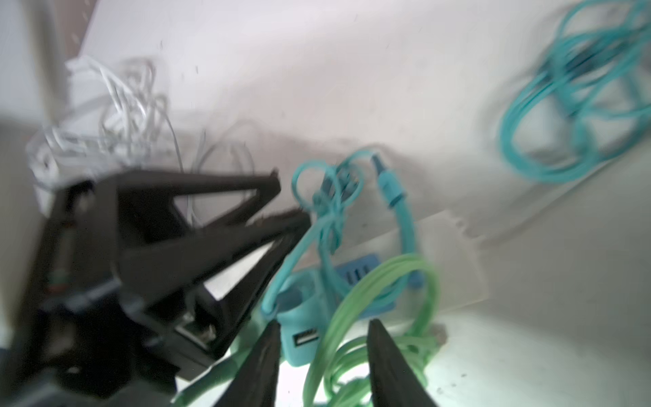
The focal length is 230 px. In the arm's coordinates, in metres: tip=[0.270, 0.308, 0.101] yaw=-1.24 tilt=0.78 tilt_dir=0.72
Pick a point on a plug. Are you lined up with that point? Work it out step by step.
Plug: at (299, 317)
Spot straight below the gripper: (326, 326)
Error right in the image ≈ -0.018 m
Error up in the image ≈ 0.000 m
Image right, in the arm's axes = (cos(yaw), sin(yaw)) = (cos(-1.24), sin(-1.24)) = (0.325, -0.946)
Image up, in the arm's axes = (-sin(yaw), cos(yaw)) = (0.946, 0.325)
Move = error right · image right + error up · image up = -0.018 · (0.325, -0.946) + 0.000 · (0.946, 0.325) = (-0.006, 0.017) m
New position = tip + move = (0.270, 0.308) + (-0.006, 0.017) = (0.264, 0.325) m
Distance to move = √((-0.006)² + 0.017²) = 0.018 m
Lined up (within 0.02 m)? 0.018 < 0.02, so yes
